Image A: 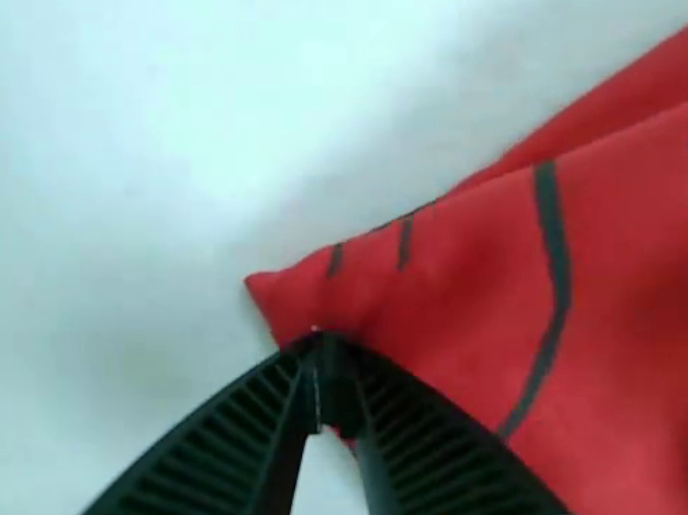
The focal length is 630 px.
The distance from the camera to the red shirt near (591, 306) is 12.9 cm.
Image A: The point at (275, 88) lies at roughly 12.6 cm from the camera.
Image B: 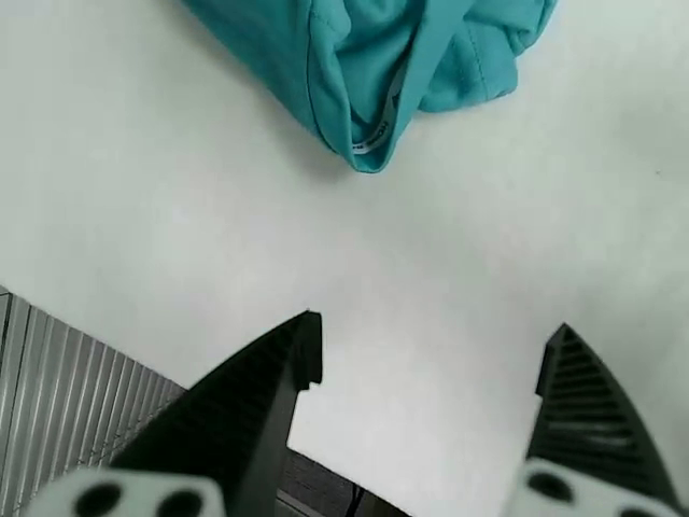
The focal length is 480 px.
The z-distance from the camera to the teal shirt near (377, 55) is 17.1 cm.
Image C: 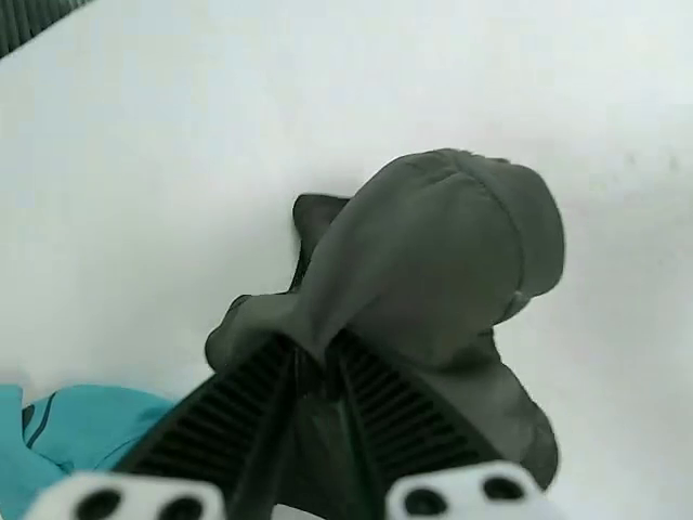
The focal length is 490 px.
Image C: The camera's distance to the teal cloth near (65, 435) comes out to 34.2 cm.
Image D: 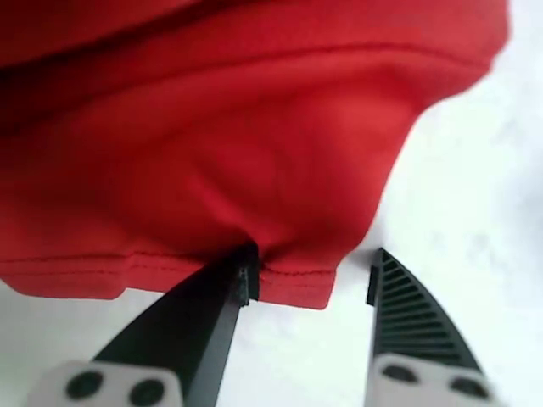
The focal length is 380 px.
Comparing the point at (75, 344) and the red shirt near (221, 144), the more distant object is the point at (75, 344).
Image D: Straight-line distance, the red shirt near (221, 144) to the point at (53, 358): 12.3 cm.
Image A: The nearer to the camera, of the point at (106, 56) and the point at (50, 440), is the point at (106, 56).
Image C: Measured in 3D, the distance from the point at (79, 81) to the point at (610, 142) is 41.2 cm.
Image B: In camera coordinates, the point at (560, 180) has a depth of 18.8 cm.
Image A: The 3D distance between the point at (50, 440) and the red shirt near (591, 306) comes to 13.2 cm.
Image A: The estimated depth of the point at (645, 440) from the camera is 14.0 cm.
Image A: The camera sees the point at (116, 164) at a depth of 13.3 cm.
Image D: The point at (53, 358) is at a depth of 15.3 cm.
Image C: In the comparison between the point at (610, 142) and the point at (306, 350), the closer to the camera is the point at (306, 350).
